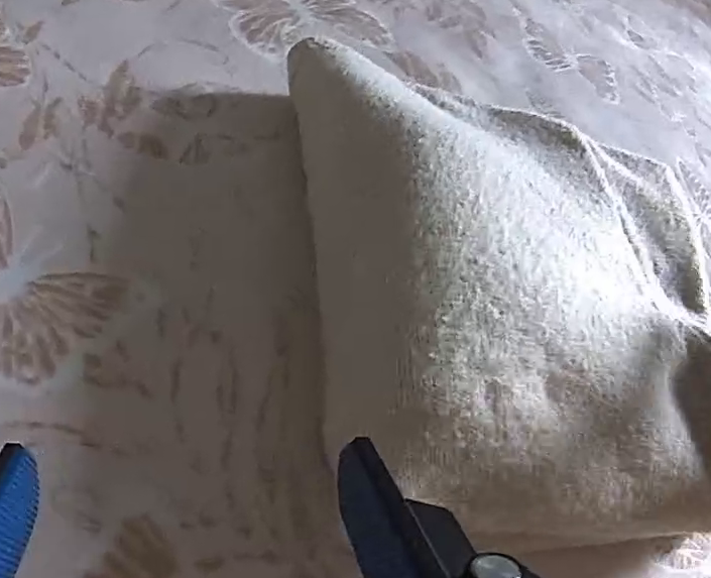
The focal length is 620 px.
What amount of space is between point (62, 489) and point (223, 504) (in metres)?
0.06

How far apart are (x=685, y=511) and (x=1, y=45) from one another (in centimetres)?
46.4

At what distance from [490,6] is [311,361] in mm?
462

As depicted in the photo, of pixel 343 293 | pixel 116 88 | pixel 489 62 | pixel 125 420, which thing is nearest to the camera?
pixel 125 420

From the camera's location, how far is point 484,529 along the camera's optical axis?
0.762ft

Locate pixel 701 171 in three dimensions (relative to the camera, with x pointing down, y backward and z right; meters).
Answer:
(-0.110, -0.537, 0.350)

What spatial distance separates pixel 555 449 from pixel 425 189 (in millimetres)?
130

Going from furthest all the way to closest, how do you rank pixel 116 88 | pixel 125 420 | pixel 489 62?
1. pixel 489 62
2. pixel 116 88
3. pixel 125 420

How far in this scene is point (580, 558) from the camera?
263 millimetres

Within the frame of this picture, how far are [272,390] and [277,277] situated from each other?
0.194 ft

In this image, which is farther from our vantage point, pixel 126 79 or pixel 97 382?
pixel 126 79

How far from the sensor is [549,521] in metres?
0.24

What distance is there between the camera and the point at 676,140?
0.56m

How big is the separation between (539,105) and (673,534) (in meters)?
0.34

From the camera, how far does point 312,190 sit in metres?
0.31

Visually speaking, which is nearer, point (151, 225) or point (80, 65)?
point (151, 225)

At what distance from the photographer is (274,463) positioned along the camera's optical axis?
0.24 m

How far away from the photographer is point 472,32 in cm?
51.7

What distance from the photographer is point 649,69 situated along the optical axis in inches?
25.76

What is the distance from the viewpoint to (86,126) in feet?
0.99

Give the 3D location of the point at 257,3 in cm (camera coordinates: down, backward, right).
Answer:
(-21.4, -42.8, -6.4)

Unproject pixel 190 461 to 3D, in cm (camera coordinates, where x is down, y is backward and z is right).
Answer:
(6.6, -22.4, -6.1)

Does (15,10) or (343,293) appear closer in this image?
(343,293)
